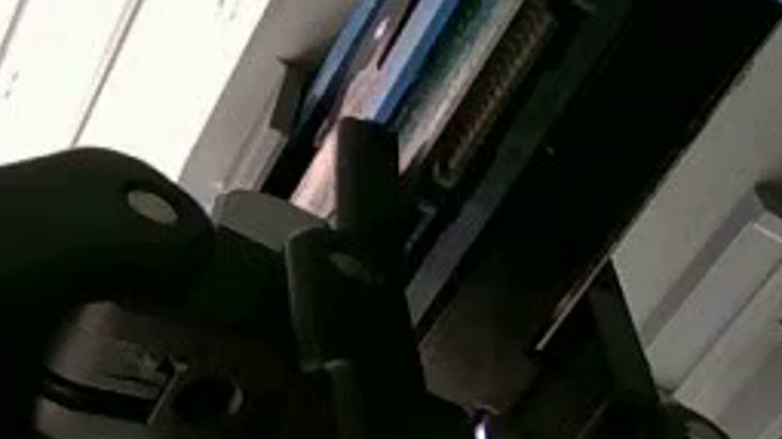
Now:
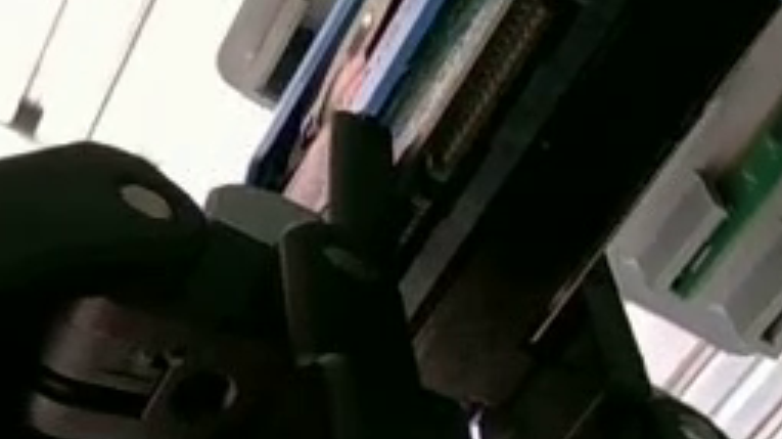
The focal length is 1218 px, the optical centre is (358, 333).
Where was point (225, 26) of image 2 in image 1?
[197, 135]
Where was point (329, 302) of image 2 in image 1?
on the gripper
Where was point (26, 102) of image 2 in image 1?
out of view
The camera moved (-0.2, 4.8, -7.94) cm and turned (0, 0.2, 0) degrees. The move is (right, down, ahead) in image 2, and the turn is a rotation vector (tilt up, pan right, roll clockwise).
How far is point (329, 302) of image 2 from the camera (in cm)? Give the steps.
In image 1: it moves with the camera, so can't triangulate
Depth ≈ 11.0 cm
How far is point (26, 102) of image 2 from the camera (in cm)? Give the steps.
In image 1: out of view, so can't triangulate
Depth ≈ 38.7 cm
